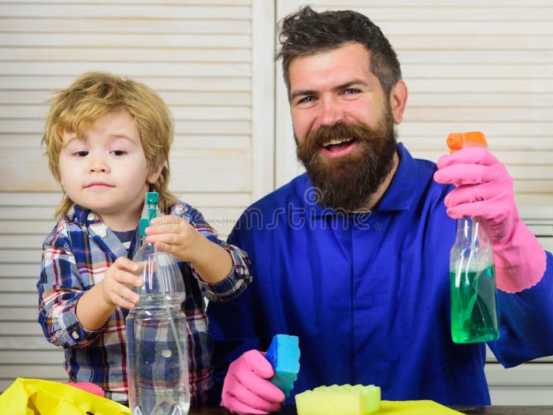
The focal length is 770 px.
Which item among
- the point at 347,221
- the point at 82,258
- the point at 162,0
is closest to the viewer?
the point at 82,258

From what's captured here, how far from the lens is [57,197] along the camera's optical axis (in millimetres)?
2550

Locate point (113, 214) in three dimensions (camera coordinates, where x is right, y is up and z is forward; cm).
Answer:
(-29, -1, 137)

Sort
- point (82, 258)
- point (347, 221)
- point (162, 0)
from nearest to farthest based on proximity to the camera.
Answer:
point (82, 258), point (347, 221), point (162, 0)

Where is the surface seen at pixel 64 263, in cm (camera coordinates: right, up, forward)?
(-36, -9, 130)

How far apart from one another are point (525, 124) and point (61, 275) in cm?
181

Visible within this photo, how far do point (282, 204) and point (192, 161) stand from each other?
0.89 m

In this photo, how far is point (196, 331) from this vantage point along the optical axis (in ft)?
4.43

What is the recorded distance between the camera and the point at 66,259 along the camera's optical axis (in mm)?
1300

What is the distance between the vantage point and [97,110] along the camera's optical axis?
51.2 inches

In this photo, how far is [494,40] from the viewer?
2.55 meters

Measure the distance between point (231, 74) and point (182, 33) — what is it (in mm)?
213

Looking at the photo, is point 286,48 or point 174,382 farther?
point 286,48

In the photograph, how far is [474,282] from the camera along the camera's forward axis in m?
1.07

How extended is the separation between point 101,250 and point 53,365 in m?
1.36

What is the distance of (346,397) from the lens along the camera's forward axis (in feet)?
3.32

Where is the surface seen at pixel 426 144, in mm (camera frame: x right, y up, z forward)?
(499, 209, 2563)

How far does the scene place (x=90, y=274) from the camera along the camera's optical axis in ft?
4.30

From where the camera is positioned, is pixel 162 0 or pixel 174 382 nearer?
pixel 174 382

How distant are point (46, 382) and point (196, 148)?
157cm

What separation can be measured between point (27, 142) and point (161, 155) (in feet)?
4.26

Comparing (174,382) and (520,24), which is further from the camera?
(520,24)

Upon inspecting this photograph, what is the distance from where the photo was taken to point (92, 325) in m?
1.17
